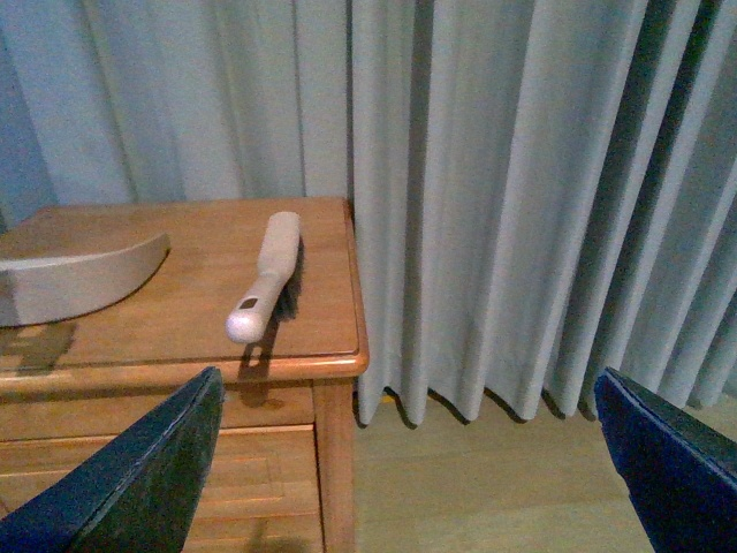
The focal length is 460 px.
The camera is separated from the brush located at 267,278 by 39.8 cm.
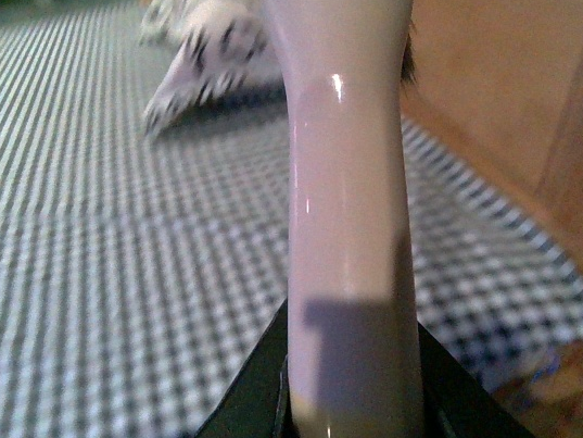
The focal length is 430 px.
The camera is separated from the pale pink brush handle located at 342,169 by 8.3 cm.
